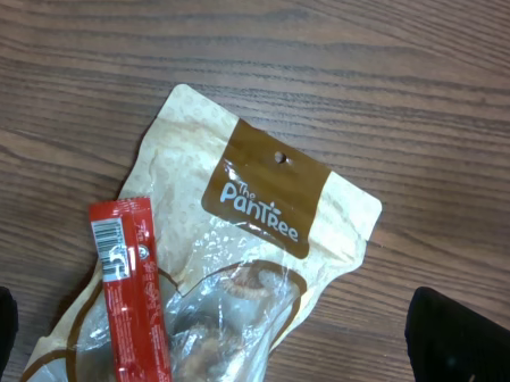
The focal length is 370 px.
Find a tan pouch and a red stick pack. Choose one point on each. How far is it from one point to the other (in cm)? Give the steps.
Tan pouch: pixel (267, 205), depth ≈ 21.1 cm
Red stick pack: pixel (130, 291), depth ≈ 19.4 cm
Difference in the image plane ≈ 8.7 cm
Depth difference = 21.1 - 19.4 = 1.7 cm
Straight-line distance = √(difference in the image plane² + depth difference²) = √(8.7² + 1.7²) = 8.9 cm
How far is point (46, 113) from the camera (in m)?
0.213
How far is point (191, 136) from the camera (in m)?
0.211
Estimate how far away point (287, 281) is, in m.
0.212
